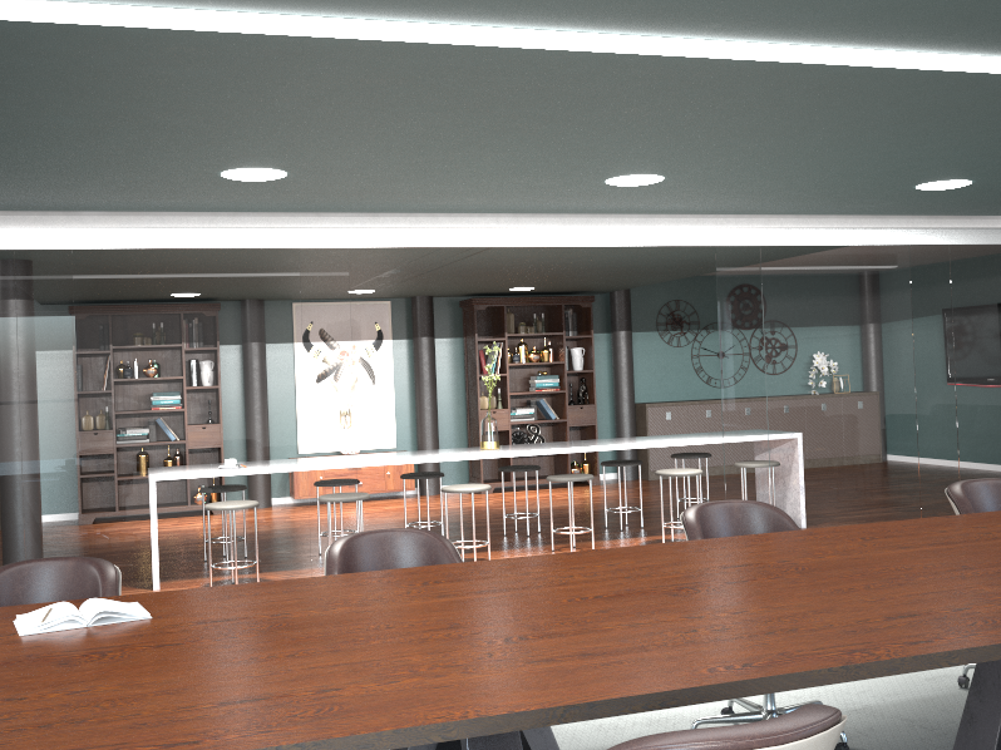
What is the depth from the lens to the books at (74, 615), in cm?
260.1
